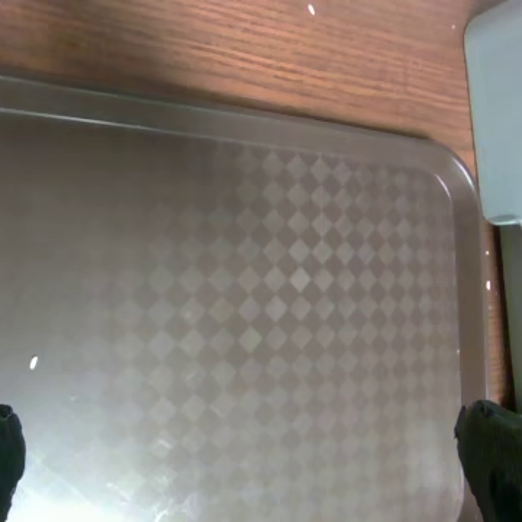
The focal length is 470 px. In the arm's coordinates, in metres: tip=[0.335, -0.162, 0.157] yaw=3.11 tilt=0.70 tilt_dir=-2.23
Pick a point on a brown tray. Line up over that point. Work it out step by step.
Brown tray: pixel (212, 258)
Where the gripper would land: (94, 353)
Gap right in the picture ≈ 0.064 m
Gap up in the picture ≈ 0.052 m
Picture right, in the arm's axes = (cos(yaw), sin(yaw)) = (cos(3.11), sin(3.11)) = (-1.000, 0.032)
Picture up, in the arm's axes = (-sin(yaw), cos(yaw)) = (-0.032, -1.000)
Move = gap right * picture right + gap up * picture up = 0.064 * (-1.000, 0.032) + 0.052 * (-0.032, -1.000) = (-0.066, -0.050) m
New position = tip + move = (0.335, -0.162) + (-0.066, -0.050) = (0.269, -0.212) m
Distance to move = sqrt((-0.066)^2 + (-0.050)^2) = 0.083 m
Lined up to begin with (within 0.02 m)? 0.083 >= 0.02, so no
